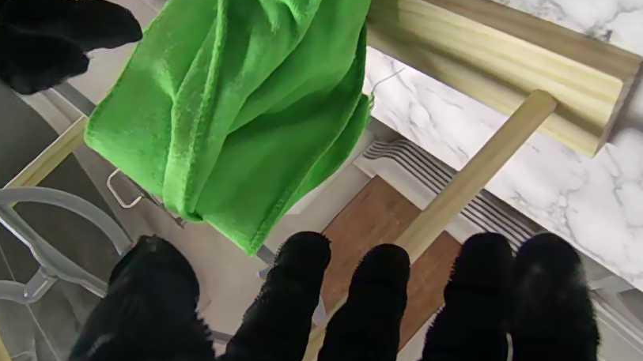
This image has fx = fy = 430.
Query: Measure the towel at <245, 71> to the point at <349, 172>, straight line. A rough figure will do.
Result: 0.35 m
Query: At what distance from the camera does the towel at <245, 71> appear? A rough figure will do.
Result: 0.24 m
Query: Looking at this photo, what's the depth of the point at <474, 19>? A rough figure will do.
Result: 0.23 m
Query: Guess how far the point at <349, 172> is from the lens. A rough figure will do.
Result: 0.57 m
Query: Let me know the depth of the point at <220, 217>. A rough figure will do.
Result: 0.29 m
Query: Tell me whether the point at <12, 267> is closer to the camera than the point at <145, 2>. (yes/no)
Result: yes
